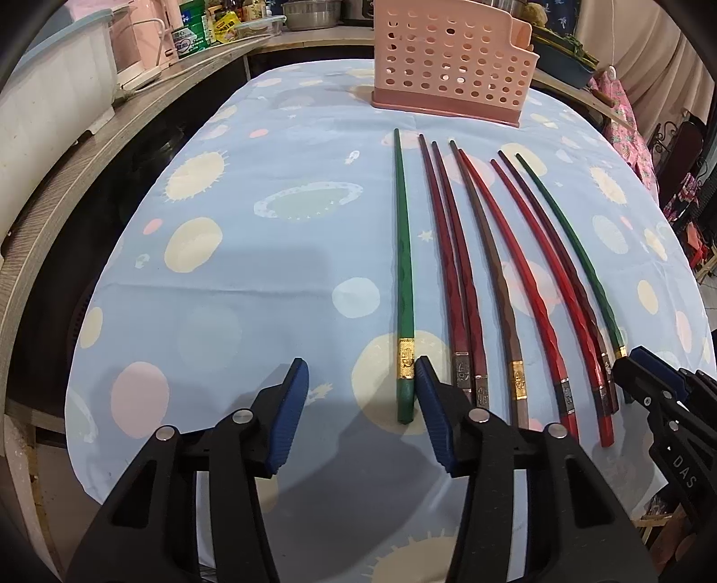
Q1. The spot at (263, 263) further away than the spot at (404, 474)? Reply YES or NO.
A1. YES

Q2. depth from camera for the spot at (463, 503)
In meters, please.
A2. 0.091 m

Q3. Say whether the spot at (442, 518) is located less than 0.04 m from the camera that shot this. Reply YES or NO.
A3. NO

Q4. How distant is the spot at (412, 445) from the spot at (263, 263)? In meters, please.
A4. 0.126 m

